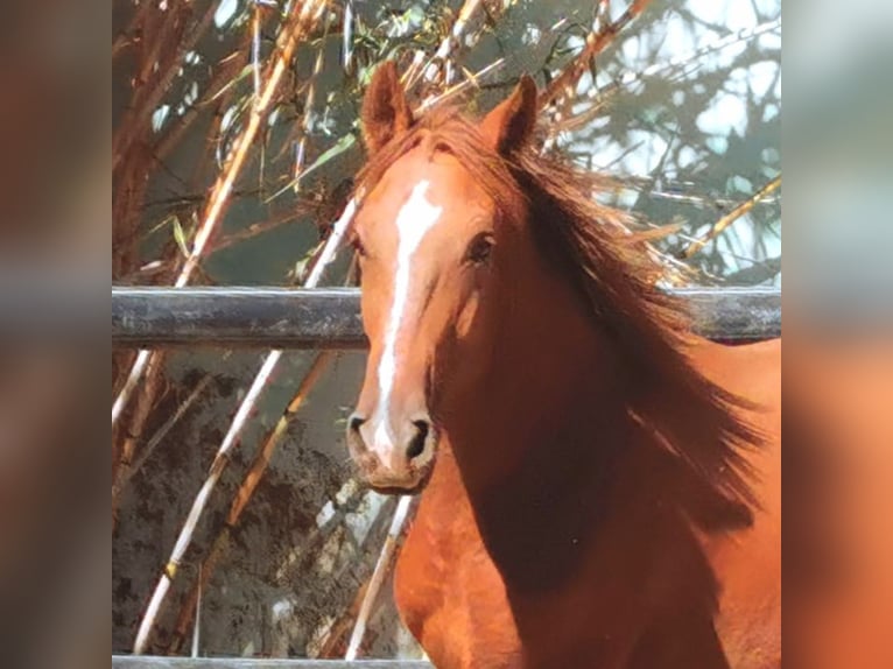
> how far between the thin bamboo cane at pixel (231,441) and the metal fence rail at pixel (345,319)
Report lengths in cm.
37.3
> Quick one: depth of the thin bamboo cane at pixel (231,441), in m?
3.511
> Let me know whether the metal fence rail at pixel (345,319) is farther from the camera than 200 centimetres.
yes
